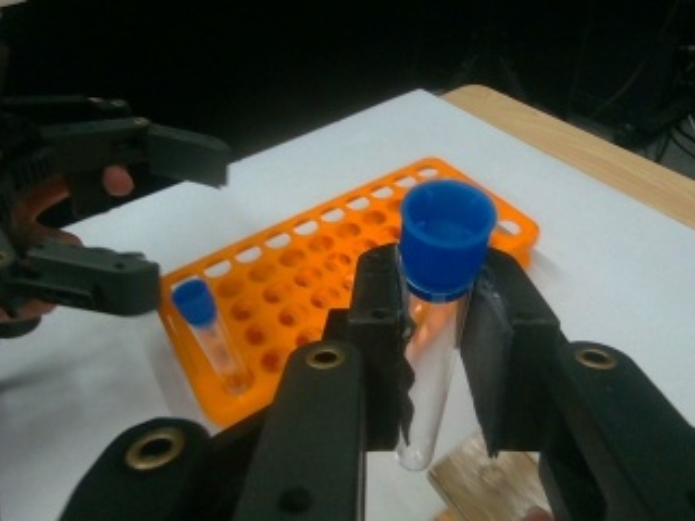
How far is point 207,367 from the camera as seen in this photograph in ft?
0.88

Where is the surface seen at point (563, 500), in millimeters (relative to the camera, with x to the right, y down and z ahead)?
(31, 34, 65)

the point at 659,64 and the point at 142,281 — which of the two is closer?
the point at 142,281

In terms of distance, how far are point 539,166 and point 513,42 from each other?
1190 mm

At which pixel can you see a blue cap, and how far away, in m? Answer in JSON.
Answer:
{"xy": [448, 222], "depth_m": 0.071}

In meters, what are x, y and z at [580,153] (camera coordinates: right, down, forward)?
(0.253, -0.116, 0.490)

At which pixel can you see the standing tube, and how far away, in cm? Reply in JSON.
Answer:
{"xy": [203, 320], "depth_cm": 21.1}

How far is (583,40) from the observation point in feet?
4.18

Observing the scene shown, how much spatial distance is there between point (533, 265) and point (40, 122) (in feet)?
1.05

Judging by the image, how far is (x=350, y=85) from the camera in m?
1.37

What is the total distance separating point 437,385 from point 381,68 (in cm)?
144.2

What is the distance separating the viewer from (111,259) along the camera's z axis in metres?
0.17

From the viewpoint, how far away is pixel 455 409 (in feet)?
0.92

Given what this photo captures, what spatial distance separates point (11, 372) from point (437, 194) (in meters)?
0.38

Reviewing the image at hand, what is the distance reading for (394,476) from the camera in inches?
10.20

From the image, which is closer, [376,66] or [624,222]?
[624,222]

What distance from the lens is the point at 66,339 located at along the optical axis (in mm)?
359

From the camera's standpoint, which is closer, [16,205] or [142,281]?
[142,281]

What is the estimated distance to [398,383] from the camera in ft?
0.26
